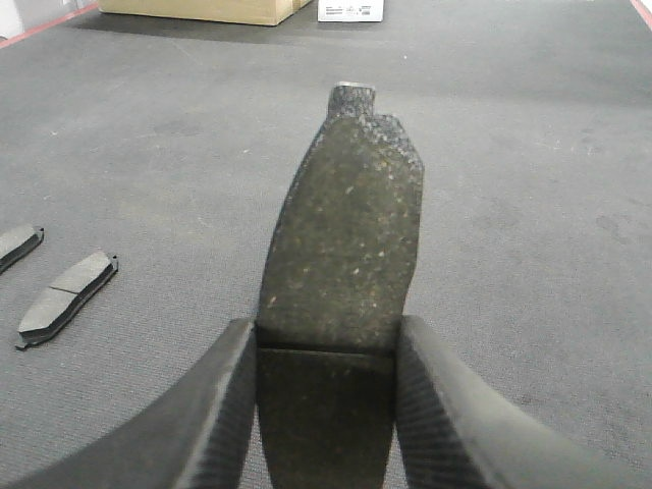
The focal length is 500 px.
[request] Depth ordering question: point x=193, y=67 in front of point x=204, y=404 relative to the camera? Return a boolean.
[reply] false
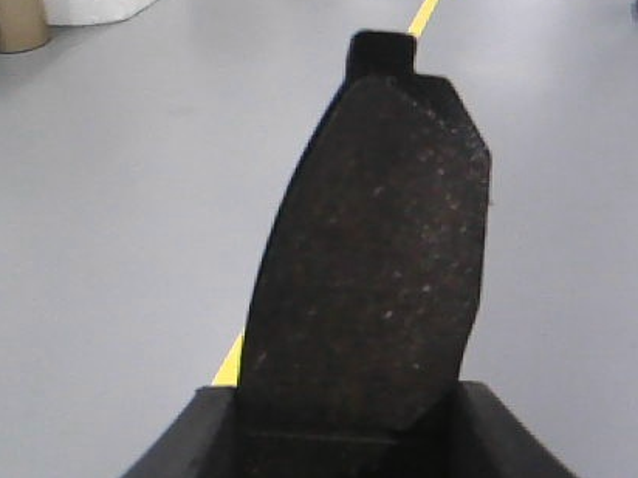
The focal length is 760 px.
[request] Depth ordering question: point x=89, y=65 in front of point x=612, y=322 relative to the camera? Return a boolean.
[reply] false
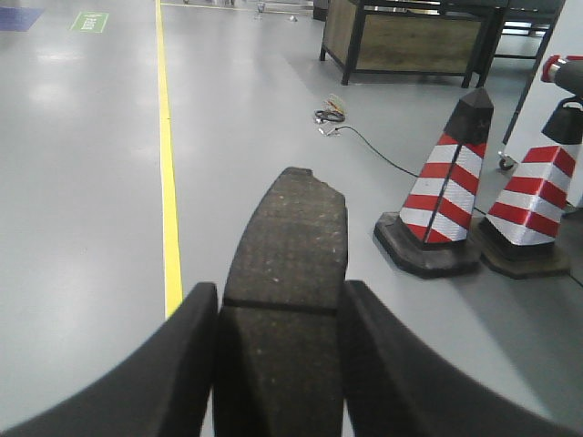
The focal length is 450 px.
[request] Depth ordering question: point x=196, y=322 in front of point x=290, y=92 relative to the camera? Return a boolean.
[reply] true
